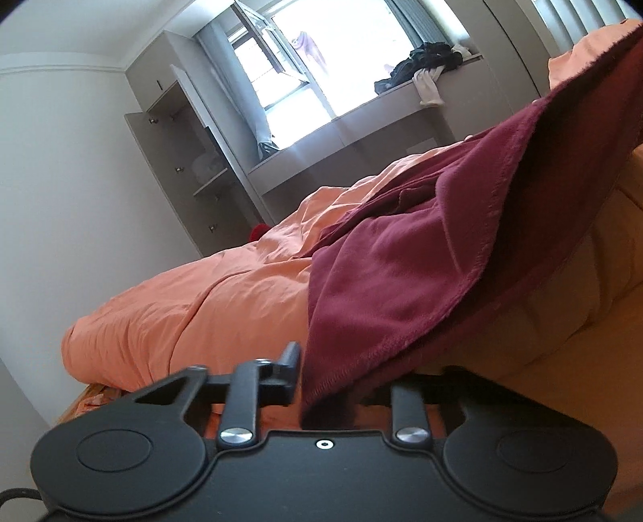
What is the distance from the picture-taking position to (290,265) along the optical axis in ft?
1.107

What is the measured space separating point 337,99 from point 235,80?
3.001 feet

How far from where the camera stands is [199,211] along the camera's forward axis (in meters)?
2.193

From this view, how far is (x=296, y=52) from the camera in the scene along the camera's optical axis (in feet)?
6.981

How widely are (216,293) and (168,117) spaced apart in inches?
103.59

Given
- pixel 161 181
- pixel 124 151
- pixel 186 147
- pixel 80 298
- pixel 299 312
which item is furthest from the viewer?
pixel 186 147

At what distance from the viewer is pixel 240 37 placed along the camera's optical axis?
2051 millimetres

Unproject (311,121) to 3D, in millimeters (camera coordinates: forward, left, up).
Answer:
(2401, 148, 1368)

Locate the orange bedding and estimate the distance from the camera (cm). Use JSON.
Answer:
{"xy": [193, 305], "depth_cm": 36.8}

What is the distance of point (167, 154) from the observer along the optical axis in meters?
2.035

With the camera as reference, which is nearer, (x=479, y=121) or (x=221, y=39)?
(x=479, y=121)

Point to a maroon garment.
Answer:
[402,260]

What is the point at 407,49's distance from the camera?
6.485 feet

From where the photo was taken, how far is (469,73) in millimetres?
1424

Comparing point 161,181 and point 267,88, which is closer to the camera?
point 161,181

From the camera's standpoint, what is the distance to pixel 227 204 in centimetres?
251.1

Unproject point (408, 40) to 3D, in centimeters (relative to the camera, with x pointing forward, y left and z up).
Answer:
(193.6, -68.2, 203.9)

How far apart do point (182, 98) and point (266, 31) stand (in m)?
0.981

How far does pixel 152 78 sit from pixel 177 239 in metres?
1.441
